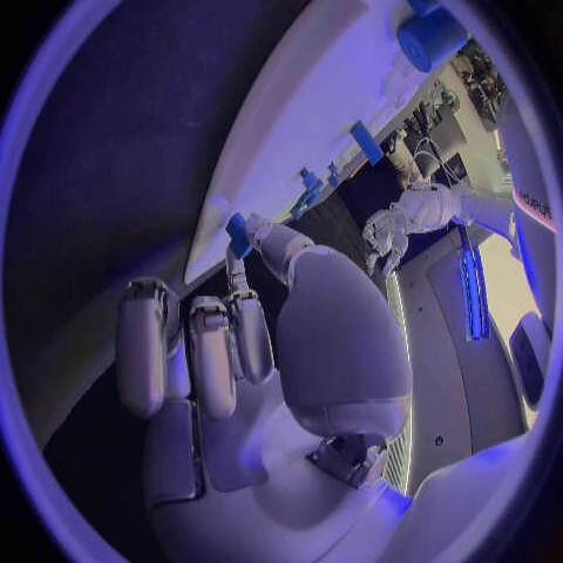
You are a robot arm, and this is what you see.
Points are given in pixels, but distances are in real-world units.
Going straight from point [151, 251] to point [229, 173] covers 7 cm.
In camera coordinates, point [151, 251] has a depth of 9 cm.
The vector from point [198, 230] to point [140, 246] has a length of 4 cm.
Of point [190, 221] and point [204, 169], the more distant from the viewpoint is point [190, 221].
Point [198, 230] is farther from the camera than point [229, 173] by 3 cm.
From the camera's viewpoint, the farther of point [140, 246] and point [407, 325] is point [407, 325].
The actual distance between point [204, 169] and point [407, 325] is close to 233 cm.
